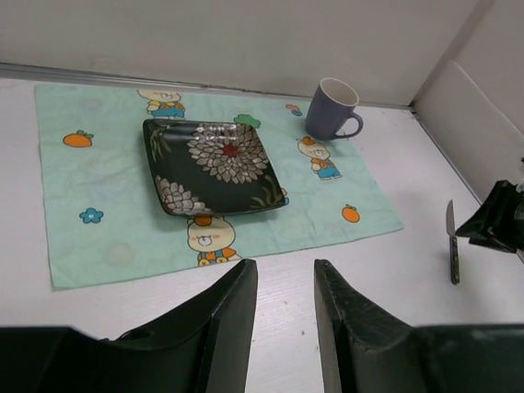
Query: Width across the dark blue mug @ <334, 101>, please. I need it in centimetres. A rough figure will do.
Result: About 9 cm.
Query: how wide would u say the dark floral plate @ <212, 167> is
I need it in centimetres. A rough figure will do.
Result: About 19 cm.
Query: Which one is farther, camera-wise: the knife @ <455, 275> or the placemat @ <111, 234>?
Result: The knife.
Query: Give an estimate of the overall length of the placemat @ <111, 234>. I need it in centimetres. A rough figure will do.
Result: About 56 cm.
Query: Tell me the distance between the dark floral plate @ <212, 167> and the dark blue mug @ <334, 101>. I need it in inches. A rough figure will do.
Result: About 10 in.
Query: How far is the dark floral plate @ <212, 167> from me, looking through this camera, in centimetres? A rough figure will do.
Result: About 58 cm.
